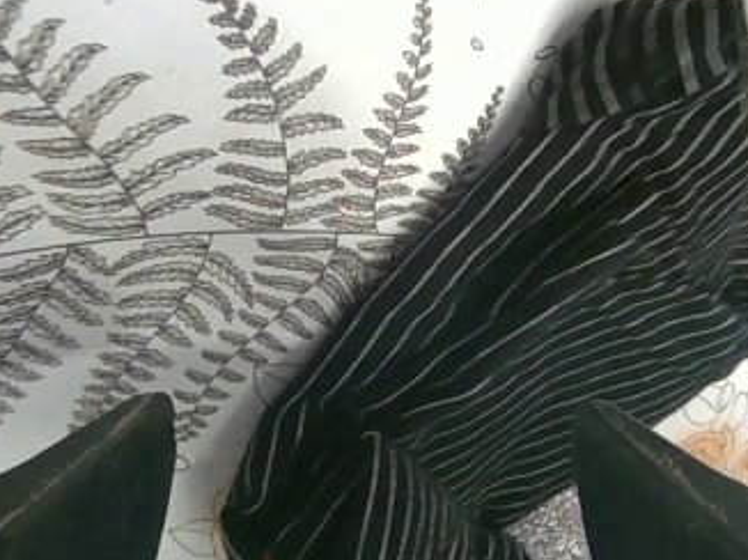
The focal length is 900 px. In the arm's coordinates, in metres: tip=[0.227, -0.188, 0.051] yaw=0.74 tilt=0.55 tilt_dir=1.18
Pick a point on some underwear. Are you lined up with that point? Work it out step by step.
Underwear: at (547, 269)
Where the gripper would land: (282, 303)
Error right in the image ≈ 0.055 m
Error up in the image ≈ -0.002 m
Image right, in the arm's axes = (cos(yaw), sin(yaw)) = (cos(0.74), sin(0.74)) = (0.738, 0.674)
Image up, in the arm's axes = (-sin(yaw), cos(yaw)) = (-0.674, 0.738)
Move = error right * image right + error up * image up = 0.055 * (0.738, 0.674) + (-0.002) * (-0.674, 0.738) = (0.042, 0.036) m
Target = tip + move = (0.227, -0.188) + (0.042, 0.036) = (0.269, -0.152) m
Length of the move = sqrt(0.042^2 + 0.036^2) = 0.055 m
Lined up (within 0.02 m)? 0.055 >= 0.02, so no
